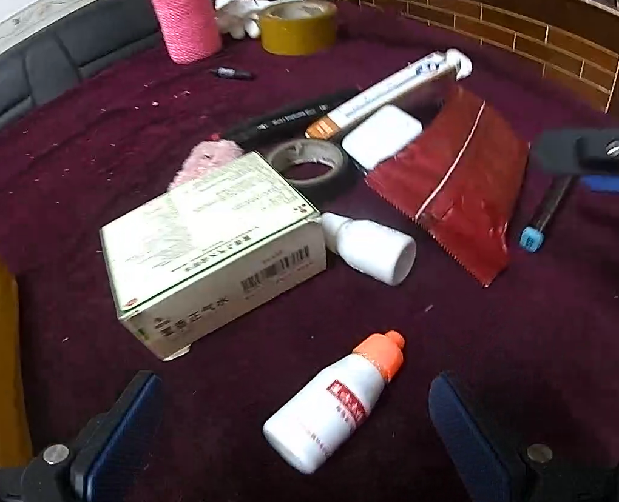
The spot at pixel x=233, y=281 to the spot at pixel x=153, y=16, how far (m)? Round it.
1.44 metres
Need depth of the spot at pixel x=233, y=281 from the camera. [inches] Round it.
6 inches
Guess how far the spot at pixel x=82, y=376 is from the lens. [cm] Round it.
17 centimetres
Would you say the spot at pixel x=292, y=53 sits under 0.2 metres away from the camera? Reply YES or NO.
NO
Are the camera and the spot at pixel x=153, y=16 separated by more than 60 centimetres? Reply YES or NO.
YES
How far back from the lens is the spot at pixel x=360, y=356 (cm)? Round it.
15 centimetres
